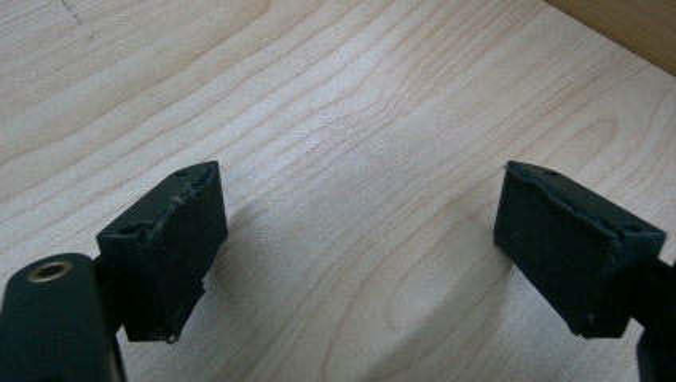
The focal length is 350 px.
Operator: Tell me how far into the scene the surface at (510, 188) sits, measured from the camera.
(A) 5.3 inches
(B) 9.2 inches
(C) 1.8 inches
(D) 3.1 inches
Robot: (D) 3.1 inches
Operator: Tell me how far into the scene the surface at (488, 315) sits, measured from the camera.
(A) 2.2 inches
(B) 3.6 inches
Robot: (B) 3.6 inches
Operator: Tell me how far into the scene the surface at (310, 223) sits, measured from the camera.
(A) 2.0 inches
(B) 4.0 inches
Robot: (B) 4.0 inches
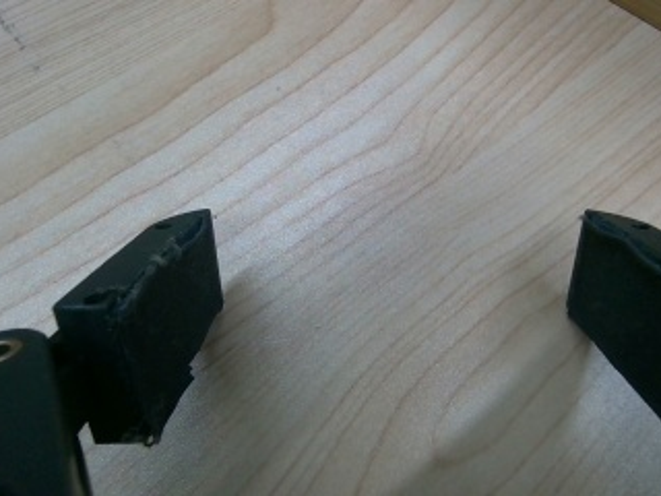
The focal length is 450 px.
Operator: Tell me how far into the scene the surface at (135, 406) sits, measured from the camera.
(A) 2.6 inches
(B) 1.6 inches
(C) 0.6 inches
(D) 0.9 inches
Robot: (A) 2.6 inches
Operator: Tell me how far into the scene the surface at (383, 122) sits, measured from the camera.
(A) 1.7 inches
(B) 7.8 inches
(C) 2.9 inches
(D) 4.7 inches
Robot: (D) 4.7 inches
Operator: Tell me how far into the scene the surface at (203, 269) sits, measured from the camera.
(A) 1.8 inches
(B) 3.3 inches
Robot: (B) 3.3 inches
